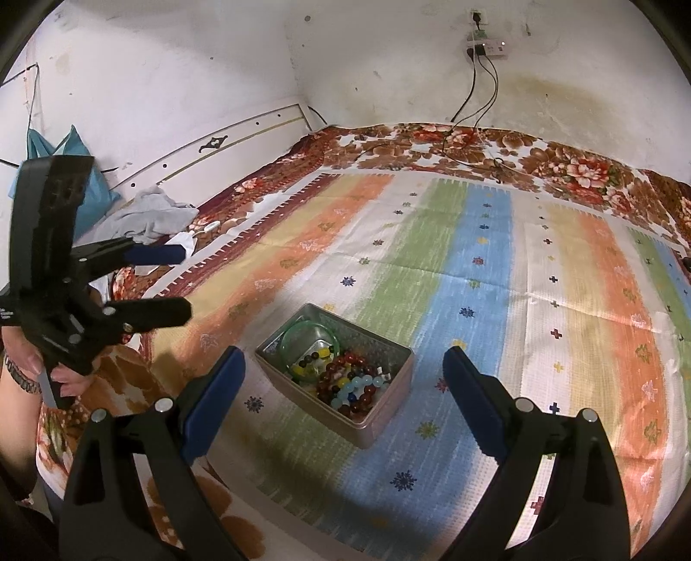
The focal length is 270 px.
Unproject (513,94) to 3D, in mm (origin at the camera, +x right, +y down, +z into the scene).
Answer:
(666, -732, 696)

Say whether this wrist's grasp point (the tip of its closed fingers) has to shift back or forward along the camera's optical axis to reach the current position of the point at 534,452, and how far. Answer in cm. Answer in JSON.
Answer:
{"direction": "back", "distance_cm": 8.3}

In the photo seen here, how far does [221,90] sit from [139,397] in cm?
121.0

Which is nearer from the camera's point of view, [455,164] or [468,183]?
[468,183]

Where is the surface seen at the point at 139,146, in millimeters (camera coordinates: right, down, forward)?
(-760, -490, 662)

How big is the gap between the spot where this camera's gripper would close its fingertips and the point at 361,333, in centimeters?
14.5

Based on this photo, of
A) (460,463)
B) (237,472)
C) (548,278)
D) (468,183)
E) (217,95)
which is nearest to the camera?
(460,463)

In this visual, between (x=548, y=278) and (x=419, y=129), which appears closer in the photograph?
(x=548, y=278)

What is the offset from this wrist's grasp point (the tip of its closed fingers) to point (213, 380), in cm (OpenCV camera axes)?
(-4.9, 0.0, -4.6)

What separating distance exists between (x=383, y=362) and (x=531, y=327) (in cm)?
21.5

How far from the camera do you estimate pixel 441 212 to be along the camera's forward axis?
54.7cm

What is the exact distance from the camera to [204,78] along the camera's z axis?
0.769 meters

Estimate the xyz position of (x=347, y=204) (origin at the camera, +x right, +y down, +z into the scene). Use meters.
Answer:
(0.006, -0.184, 0.639)

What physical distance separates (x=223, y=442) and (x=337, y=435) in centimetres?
13.8

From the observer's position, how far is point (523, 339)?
282 mm

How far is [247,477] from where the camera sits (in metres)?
0.212

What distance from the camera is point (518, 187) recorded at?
614mm

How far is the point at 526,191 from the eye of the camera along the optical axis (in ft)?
1.926

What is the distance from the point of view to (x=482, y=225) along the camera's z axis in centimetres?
48.8

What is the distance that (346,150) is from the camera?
99.6cm

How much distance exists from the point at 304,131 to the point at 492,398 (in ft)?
4.775

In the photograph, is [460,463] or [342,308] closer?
[460,463]

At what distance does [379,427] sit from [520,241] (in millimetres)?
427

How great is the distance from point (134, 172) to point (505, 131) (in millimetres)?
1420

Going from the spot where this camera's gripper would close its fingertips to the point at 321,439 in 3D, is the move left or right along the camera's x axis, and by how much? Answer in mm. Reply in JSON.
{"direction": "left", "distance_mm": 26}

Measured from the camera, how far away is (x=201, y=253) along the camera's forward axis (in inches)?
22.49

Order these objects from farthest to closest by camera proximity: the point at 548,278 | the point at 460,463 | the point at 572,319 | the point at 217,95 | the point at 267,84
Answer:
1. the point at 267,84
2. the point at 217,95
3. the point at 548,278
4. the point at 572,319
5. the point at 460,463
